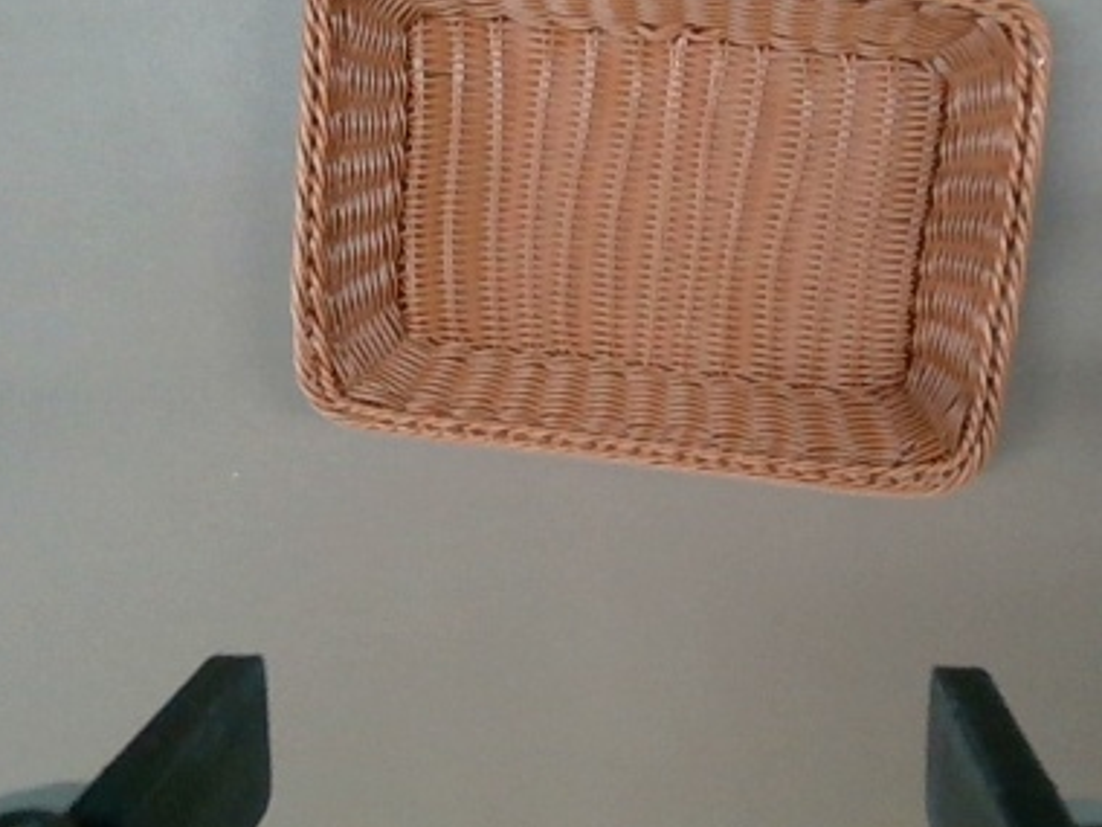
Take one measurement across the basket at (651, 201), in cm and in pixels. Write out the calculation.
True size ~ 34.4 cm
Edge pixels: (300, 164), (1024, 246)
Apparent size = sqrt((1024 - 300)**2 + (246 - 164)**2) = 729 px
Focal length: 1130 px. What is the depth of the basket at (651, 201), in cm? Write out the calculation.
Depth = focal length * true size / apparent size = 1130 * 34.4 / 729 = 53.3 cm
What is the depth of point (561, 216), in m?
0.592
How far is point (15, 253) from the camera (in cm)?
61.6
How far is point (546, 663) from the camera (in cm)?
63.9
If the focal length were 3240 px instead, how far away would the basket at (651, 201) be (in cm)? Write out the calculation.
Depth = focal length * true size / apparent size = 3240 * 34.4 / 729 = 152.9 cm
